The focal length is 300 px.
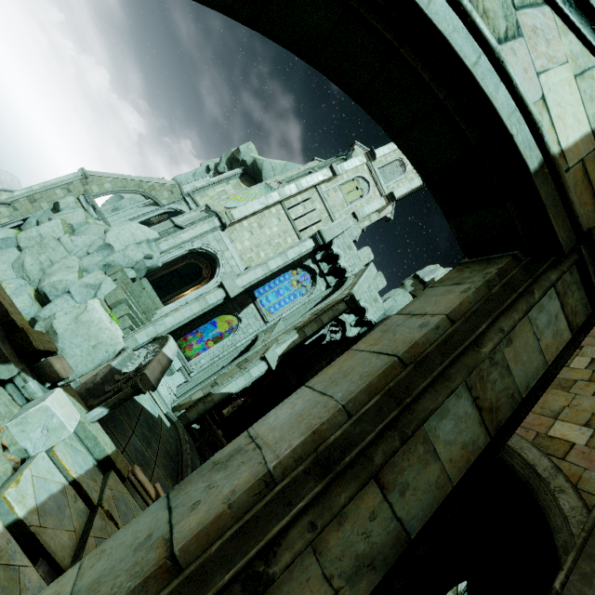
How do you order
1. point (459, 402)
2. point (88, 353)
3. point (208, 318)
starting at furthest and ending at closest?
point (208, 318), point (88, 353), point (459, 402)

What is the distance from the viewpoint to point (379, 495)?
141cm

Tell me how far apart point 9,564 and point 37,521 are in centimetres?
60

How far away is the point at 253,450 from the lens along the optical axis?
1575 mm

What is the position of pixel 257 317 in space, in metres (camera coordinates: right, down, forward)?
(-2.85, 1.44, 21.48)

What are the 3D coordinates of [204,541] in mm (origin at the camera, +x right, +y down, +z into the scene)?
(-386, 1008, 1229)

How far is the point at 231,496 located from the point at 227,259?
19.9 meters

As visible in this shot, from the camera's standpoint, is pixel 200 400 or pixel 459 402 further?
pixel 200 400

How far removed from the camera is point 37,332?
15.0 feet

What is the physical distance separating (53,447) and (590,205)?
598 cm

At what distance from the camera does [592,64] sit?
257 cm

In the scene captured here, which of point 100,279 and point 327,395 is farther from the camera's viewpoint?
point 100,279

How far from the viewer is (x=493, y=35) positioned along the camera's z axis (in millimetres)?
1996

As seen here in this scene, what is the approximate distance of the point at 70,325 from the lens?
11.5m

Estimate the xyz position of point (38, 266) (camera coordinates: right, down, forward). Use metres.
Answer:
(-13.98, -1.68, 16.06)

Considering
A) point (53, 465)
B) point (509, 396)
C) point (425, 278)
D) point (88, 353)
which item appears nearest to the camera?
point (509, 396)

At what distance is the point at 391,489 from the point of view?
1437 millimetres

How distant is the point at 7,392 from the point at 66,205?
2020 centimetres

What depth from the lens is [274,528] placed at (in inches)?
48.9

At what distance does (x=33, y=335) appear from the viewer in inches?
173

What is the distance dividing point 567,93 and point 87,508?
20.7 feet

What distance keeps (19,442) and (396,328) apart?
4493 mm

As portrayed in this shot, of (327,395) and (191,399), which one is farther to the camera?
(191,399)
